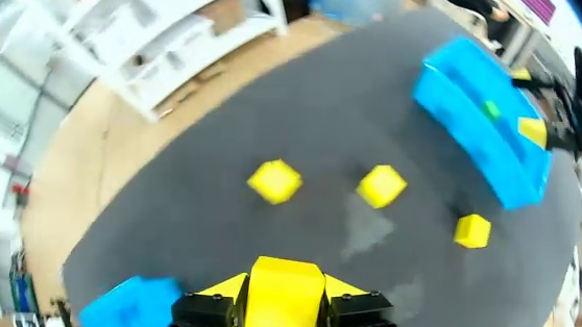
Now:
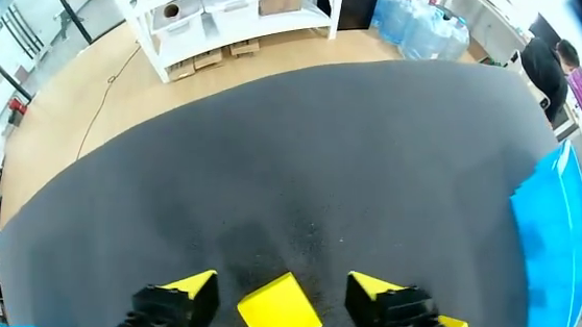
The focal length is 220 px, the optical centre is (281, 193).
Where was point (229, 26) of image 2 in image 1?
[193, 56]
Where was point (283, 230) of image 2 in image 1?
[268, 152]
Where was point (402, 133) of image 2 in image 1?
[317, 90]
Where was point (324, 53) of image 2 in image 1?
[280, 50]
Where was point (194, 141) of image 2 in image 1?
[213, 131]
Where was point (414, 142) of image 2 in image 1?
[326, 91]
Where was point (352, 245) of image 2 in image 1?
[303, 148]
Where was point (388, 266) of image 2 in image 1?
[327, 152]
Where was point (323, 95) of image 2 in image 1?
[270, 87]
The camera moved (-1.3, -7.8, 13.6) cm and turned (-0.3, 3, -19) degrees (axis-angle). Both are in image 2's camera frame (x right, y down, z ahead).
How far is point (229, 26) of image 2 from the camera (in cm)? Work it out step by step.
In image 1: (193, 56)
Lens distortion: too large to triangulate
Depth by eye ~ 90.1 cm
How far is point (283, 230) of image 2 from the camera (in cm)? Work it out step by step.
In image 1: (268, 152)
Lens distortion: small
Without the rotation = (268, 152) rotated by (0.3, -3, 19) degrees = (271, 147)
Parallax in y = 147 - 230 = -83 px
Pixels from centre = 147 - 193 = -46 px
Depth = (focal length * move down - pixels from centre * move ahead) / parallax = (220 * (-7.8) - (-46) * 13.6) / (-83) = (-1716 - (-625.6)) / (-83) = -1090.4 / (-83) = 13.1 cm
